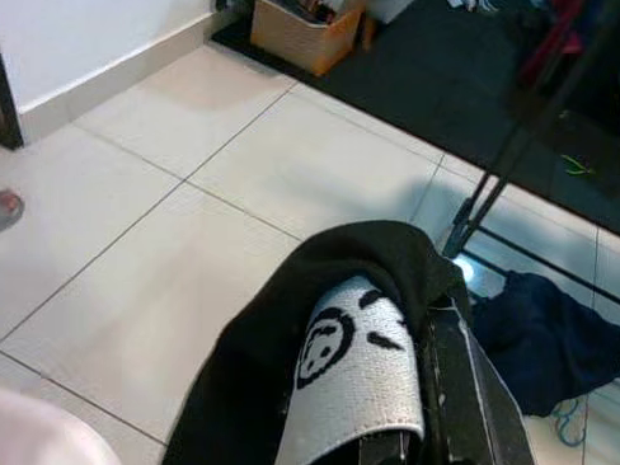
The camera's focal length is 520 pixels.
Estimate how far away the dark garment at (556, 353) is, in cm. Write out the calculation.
Real size ~ 25.9 cm
Edges: (498, 295), (592, 389)
Apparent size = sqrt((592 - 498)**2 + (389 - 295)**2) = 133 px
Distance = focal length * real size / apparent size = 520 * 25.9 / 133 = 101.3 cm
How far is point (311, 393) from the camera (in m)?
0.071
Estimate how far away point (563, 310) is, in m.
1.077
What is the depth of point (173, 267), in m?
1.001
